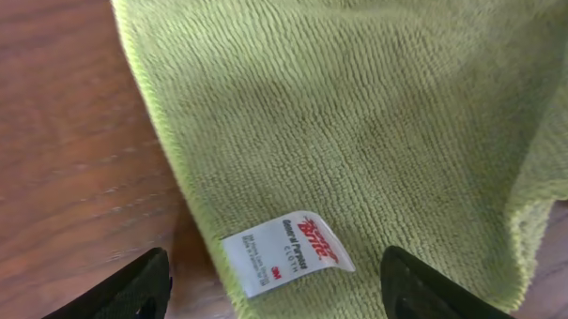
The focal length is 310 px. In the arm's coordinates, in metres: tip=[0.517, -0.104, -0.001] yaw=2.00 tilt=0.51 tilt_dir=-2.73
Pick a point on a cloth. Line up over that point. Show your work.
Cloth: at (366, 108)
Spot straight below the gripper: (270, 266)
Offset right in the picture ≈ 0.033 m
Offset up in the picture ≈ 0.053 m
Picture right, in the arm's axes = (cos(yaw), sin(yaw)) = (cos(2.00), sin(2.00)) = (-0.416, 0.909)
Picture up, in the arm's axes = (-sin(yaw), cos(yaw)) = (-0.909, -0.416)
Move = offset right × picture right + offset up × picture up = 0.033 × (-0.416, 0.909) + 0.053 × (-0.909, -0.416) = (-0.062, 0.008) m
Goal = tip + move = (0.517, -0.104) + (-0.062, 0.008) = (0.455, -0.096) m
Length of the move = √((-0.062)² + 0.008²) = 0.063 m
Lined up already (within 0.02 m)? 0.063 ≥ 0.02, so no
